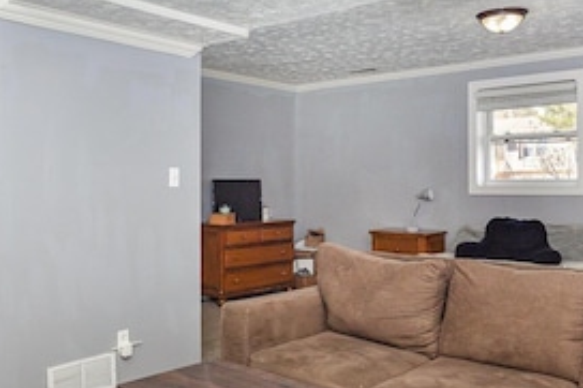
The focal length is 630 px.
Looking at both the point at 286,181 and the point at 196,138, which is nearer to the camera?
the point at 196,138

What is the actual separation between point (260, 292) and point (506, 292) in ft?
12.1

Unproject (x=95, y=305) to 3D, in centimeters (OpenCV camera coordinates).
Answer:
(-107, 61, 332)

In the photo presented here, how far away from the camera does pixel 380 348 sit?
9.71 feet

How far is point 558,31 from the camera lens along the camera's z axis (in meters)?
4.87

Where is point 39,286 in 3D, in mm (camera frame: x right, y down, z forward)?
(-1270, 464, 3050)

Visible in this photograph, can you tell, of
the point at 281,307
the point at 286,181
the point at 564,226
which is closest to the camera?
the point at 281,307

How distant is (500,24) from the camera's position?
4.09 metres

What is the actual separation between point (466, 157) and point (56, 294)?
417 centimetres

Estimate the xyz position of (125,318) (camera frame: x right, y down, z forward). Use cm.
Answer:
(-95, 71, 349)

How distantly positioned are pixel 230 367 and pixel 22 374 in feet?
3.98

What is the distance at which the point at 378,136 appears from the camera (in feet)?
21.9

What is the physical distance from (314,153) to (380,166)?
844 millimetres

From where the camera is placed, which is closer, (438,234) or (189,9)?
(189,9)

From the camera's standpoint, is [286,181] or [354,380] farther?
[286,181]

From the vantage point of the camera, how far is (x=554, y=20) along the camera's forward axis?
454 centimetres

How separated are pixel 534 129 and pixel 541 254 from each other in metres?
1.24

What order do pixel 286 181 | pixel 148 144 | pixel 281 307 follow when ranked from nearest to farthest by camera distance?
pixel 281 307 < pixel 148 144 < pixel 286 181

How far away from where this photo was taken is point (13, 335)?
2.93 m

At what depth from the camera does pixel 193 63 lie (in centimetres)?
396

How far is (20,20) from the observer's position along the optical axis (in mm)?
2982

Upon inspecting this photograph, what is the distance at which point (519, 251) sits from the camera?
5.21m

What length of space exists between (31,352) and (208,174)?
3.46 metres
